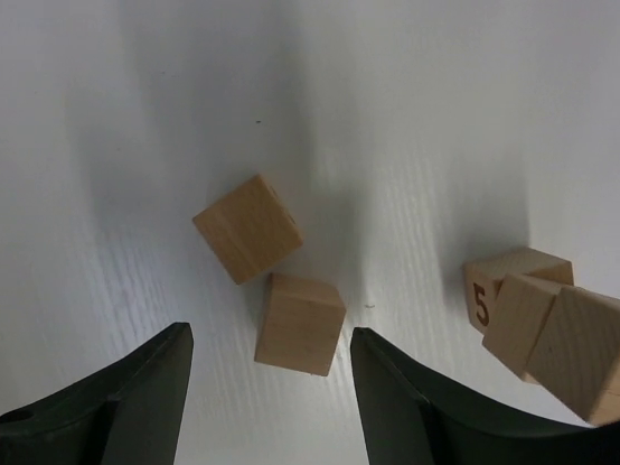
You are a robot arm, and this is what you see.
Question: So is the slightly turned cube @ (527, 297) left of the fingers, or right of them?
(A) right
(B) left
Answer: (A) right

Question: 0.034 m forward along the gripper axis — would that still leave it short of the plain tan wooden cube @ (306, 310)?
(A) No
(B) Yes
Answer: (A) No

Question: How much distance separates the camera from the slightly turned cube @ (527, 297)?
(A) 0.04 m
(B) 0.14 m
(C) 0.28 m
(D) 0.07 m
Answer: (B) 0.14 m

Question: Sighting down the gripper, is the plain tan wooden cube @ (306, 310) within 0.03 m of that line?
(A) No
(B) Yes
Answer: (B) Yes

